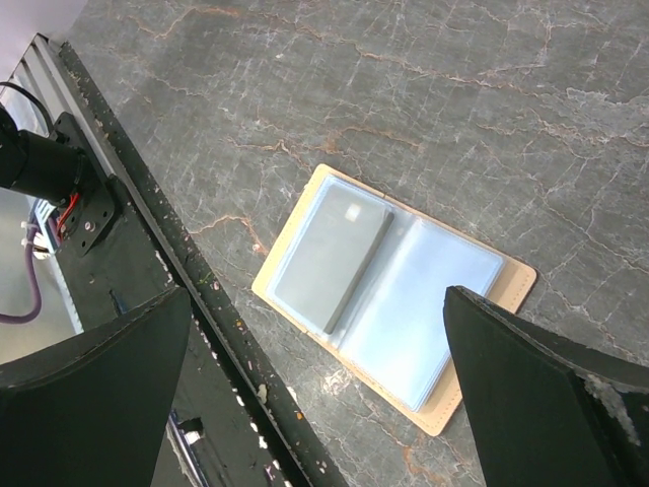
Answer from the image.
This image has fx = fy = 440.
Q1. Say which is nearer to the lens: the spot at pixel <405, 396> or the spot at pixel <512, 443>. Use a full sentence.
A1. From the camera's viewpoint, the closer of the spot at pixel <405, 396> and the spot at pixel <512, 443> is the spot at pixel <512, 443>.

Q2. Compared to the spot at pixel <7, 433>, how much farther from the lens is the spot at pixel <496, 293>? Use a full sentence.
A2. The additional distance from the camera to the spot at pixel <496, 293>, beyond the spot at pixel <7, 433>, is 17.1 centimetres.

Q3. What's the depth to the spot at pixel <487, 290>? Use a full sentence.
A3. The spot at pixel <487, 290> has a depth from the camera of 22.6 centimetres.

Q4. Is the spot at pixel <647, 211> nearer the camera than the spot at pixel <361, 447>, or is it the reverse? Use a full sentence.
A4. For the spot at pixel <647, 211> versus the spot at pixel <361, 447>, closer to the camera is the spot at pixel <647, 211>.

